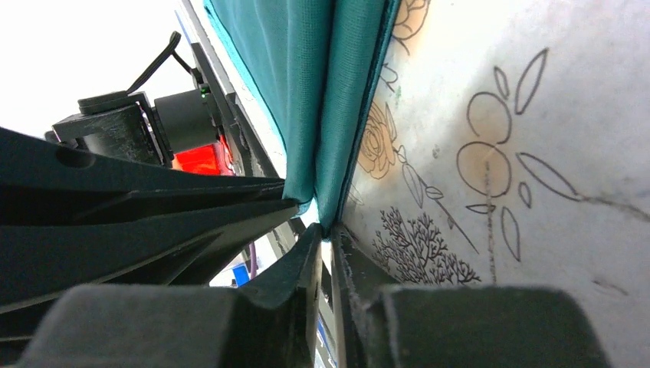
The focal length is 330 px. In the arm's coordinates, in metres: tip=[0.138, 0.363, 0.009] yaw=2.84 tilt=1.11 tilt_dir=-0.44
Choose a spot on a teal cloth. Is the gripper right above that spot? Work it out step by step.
Teal cloth: pixel (307, 45)
Going straight down, the gripper lands at: (326, 228)
Offset right in the picture: about 0.005 m (measured in the arm's xy plane; from this camera angle, the point appears left of the landing spot)
Offset up in the picture: about 0.083 m
Picture right, in the arm's axes = (cos(yaw), sin(yaw)) = (cos(2.84), sin(2.84)) = (-0.955, 0.297)
Picture up, in the arm's axes = (-sin(yaw), cos(yaw)) = (-0.297, -0.955)
Move = offset right * picture right + offset up * picture up = 0.005 * (-0.955, 0.297) + 0.083 * (-0.297, -0.955) = (-0.029, -0.078) m
New position = tip + move = (0.138, 0.363) + (-0.029, -0.078) = (0.109, 0.285) m
Distance to move = sqrt((-0.029)^2 + (-0.078)^2) = 0.083 m
Lined up (within 0.02 m)? 0.083 >= 0.02, so no
